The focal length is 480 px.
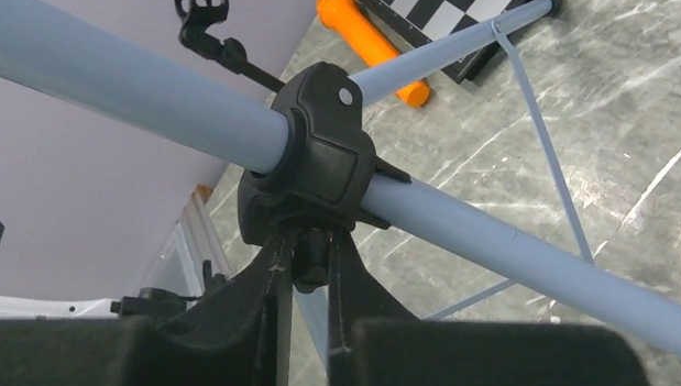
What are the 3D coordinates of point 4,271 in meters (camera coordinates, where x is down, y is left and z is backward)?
(0.118, 0.508, -0.711)

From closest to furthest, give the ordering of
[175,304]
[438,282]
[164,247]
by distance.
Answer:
[438,282] < [175,304] < [164,247]

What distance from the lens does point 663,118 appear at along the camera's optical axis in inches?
11.94

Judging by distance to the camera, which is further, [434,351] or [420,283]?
[420,283]

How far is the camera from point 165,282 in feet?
2.533

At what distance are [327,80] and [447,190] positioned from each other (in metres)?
0.285

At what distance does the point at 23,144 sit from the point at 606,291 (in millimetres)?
712

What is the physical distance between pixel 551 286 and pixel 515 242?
1.5cm

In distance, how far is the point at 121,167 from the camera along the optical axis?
0.707m

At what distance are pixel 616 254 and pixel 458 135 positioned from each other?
0.165 meters

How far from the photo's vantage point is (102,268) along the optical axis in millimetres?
783

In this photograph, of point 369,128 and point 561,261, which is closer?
point 561,261

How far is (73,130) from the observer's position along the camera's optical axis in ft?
2.127

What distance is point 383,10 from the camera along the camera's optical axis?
1.708ft

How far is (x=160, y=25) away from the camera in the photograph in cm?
62.6

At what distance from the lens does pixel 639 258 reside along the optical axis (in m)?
0.292

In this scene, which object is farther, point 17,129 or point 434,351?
point 17,129

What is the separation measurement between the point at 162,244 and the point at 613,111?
704mm

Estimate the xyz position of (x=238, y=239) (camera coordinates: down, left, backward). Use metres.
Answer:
(0.063, 0.140, -0.651)

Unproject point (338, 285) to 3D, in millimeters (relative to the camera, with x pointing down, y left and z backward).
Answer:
(19, 0, -97)

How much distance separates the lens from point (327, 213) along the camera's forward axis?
4.99 inches

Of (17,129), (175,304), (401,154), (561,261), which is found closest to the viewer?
(561,261)

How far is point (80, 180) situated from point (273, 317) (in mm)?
706
